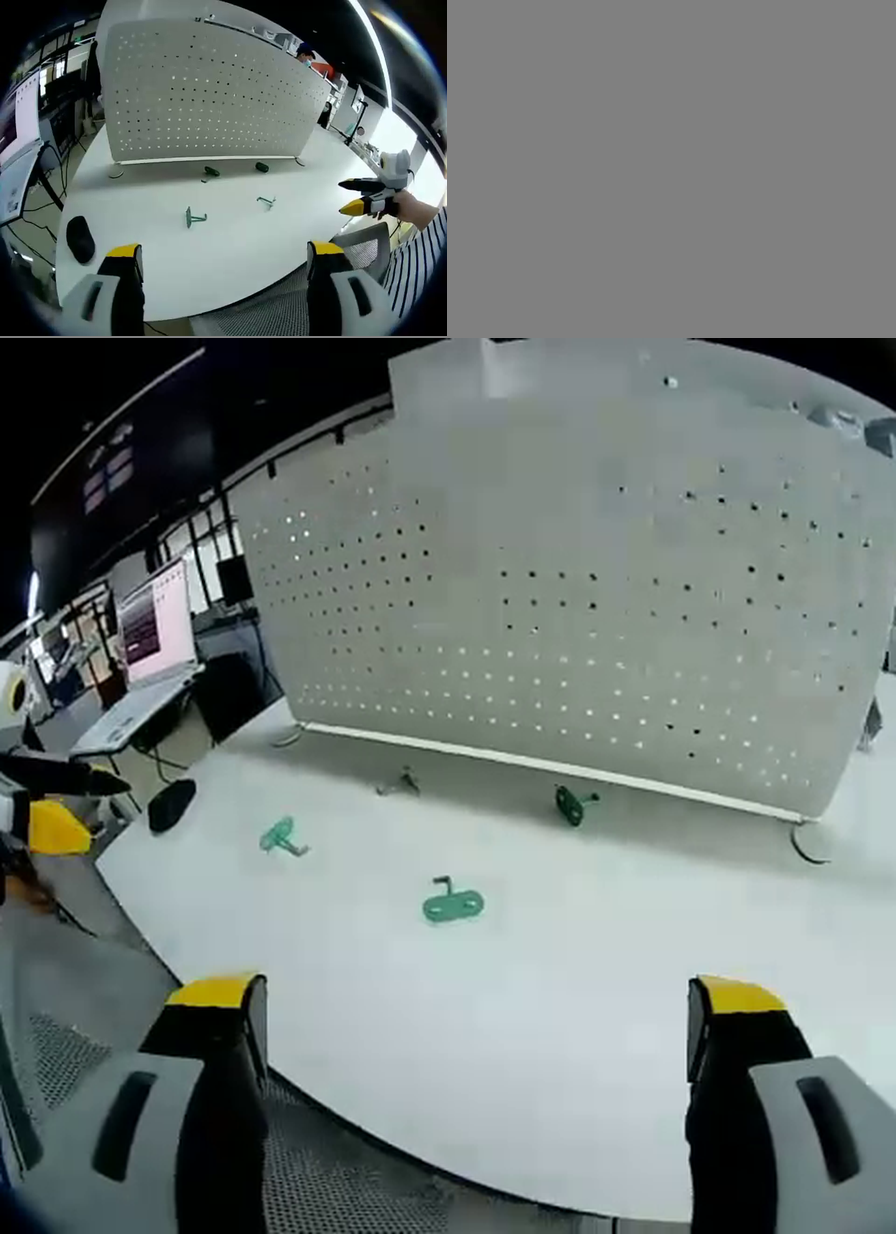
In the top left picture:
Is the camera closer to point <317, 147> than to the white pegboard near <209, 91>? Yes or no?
no
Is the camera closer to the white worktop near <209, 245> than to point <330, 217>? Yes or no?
yes
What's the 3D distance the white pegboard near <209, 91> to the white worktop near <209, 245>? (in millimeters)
about 332 mm
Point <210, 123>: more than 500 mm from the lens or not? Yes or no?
no
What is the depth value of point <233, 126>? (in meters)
about 0.40 m
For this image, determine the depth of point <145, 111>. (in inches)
about 11 in
